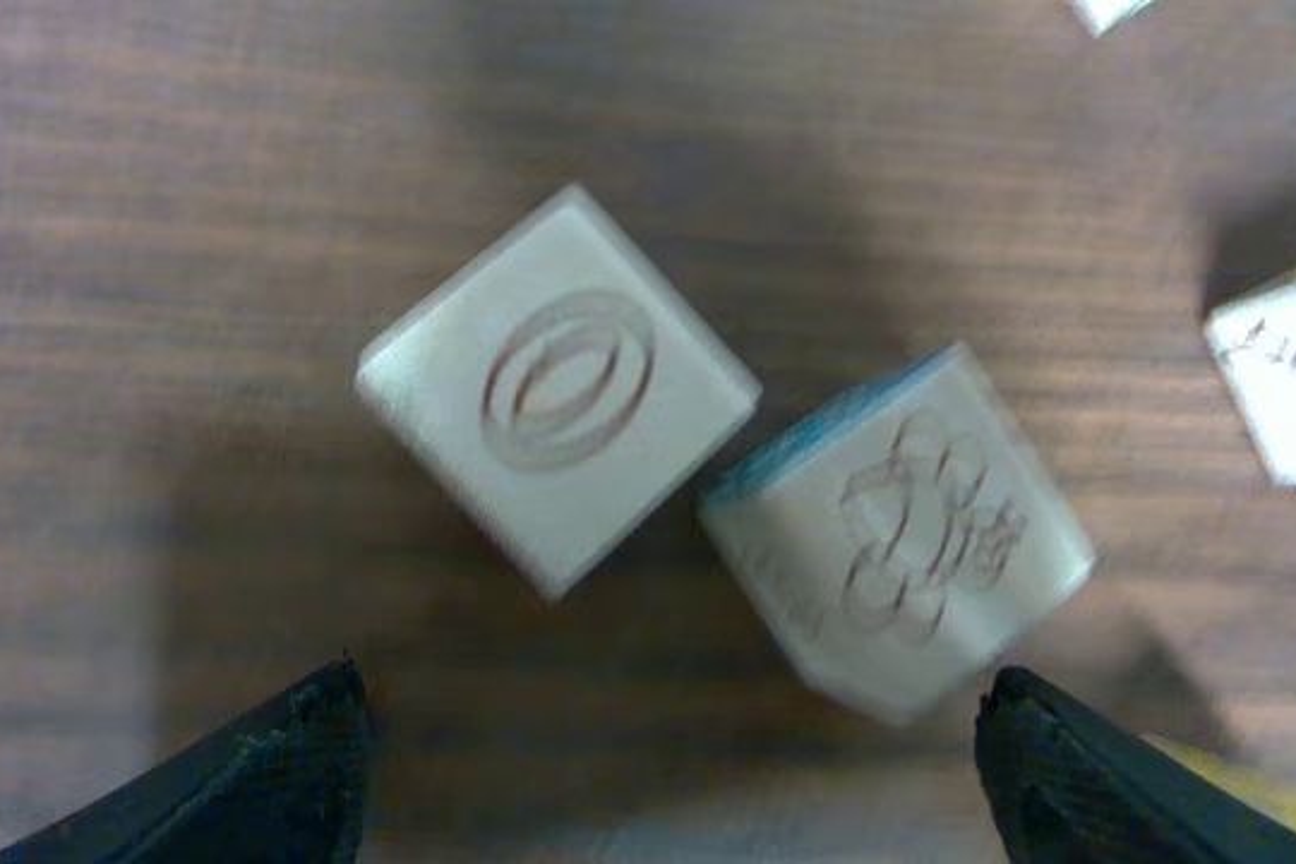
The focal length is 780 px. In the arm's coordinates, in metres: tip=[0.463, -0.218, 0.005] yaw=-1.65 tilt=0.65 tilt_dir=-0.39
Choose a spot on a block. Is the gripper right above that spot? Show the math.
Block: at (555, 382)
Where the gripper would land: (647, 692)
Gap right in the image ≈ -0.016 m
Gap up in the image ≈ 0.035 m
Image right, in the arm's axes = (cos(yaw), sin(yaw)) = (cos(-1.65), sin(-1.65)) = (-0.079, -0.997)
Image up, in the arm's axes = (-sin(yaw), cos(yaw)) = (0.997, -0.079)
Move = gap right * image right + gap up * image up = -0.016 * (-0.079, -0.997) + 0.035 * (0.997, -0.079) = (0.036, 0.013) m
Goal = tip + move = (0.463, -0.218) + (0.036, 0.013) = (0.499, -0.205) m
Distance to move = sqrt(0.036^2 + 0.013^2) = 0.038 m
Lined up (within 0.02 m)? 0.038 >= 0.02, so no
